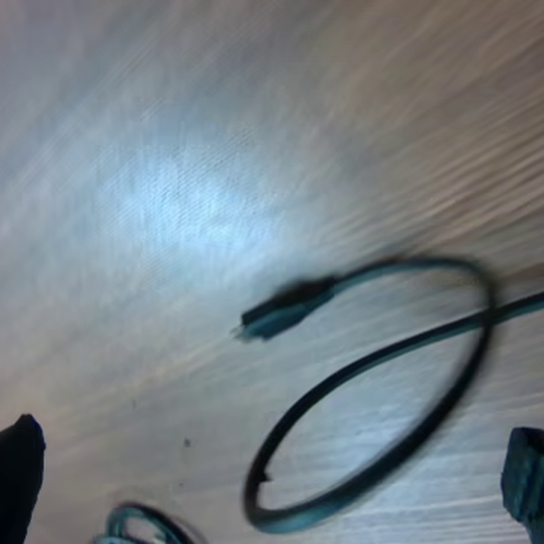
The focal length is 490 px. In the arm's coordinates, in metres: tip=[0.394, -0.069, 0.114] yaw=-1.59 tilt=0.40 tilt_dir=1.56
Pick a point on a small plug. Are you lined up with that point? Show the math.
Small plug: pixel (293, 302)
Spot straight below the gripper: (404, 237)
Offset right in the picture ≈ -0.049 m
Offset up in the picture ≈ -0.042 m
Picture right, in the arm's axes = (cos(yaw), sin(yaw)) = (cos(-1.59), sin(-1.59)) = (-0.019, -1.000)
Picture up, in the arm's axes = (-sin(yaw), cos(yaw)) = (1.000, -0.019)
Move = offset right × picture right + offset up × picture up = -0.049 × (-0.019, -1.000) + (-0.042) × (1.000, -0.019) = (-0.041, 0.050) m
Target = tip + move = (0.394, -0.069) + (-0.041, 0.050) = (0.353, -0.019) m
Distance to move = √((-0.041)² + 0.050²) = 0.065 m
Lined up (within 0.02 m)? 0.065 ≥ 0.02, so no
